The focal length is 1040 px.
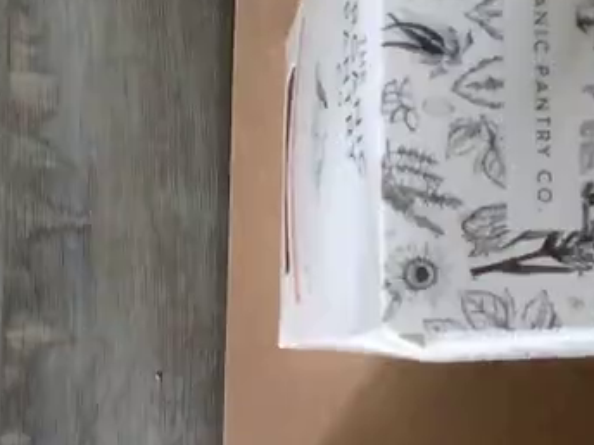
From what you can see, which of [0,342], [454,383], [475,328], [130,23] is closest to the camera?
[475,328]

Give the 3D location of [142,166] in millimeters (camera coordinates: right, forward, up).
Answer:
(-69, 461, 25)

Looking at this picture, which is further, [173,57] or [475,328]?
[173,57]

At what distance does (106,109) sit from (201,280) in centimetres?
8.7

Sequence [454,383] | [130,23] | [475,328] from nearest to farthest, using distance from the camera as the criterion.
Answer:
[475,328]
[454,383]
[130,23]

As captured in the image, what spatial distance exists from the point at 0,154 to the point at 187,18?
0.104 metres

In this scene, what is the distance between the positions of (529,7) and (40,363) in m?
0.292

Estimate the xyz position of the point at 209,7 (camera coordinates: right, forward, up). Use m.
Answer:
(-0.040, 0.475, 0.097)

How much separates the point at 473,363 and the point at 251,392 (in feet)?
0.275

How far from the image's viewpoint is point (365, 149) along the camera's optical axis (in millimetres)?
229

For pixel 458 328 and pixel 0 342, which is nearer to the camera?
pixel 458 328

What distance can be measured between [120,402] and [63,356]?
3.2 cm

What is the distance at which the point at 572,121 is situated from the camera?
21.5 centimetres

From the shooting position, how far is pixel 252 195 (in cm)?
39.4

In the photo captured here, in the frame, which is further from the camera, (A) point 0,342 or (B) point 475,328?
(A) point 0,342

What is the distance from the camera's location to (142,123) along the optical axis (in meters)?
0.463

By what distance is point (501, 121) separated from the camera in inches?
8.46

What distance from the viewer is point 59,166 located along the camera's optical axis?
0.454 m

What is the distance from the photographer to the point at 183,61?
0.470m

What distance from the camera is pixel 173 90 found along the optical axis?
467 mm

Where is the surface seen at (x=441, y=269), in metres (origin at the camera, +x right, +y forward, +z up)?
(0.029, 0.210, -0.010)

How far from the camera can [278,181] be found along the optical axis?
393 millimetres
